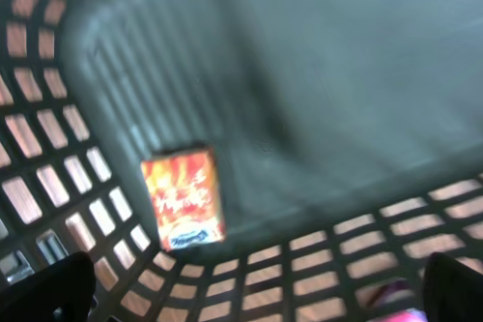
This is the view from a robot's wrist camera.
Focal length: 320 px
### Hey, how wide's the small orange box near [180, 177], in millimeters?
Probably around 52 millimeters.

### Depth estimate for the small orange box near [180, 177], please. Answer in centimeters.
It's 23.7 centimeters away.

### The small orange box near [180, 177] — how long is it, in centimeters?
Somewhere around 7.2 centimeters.

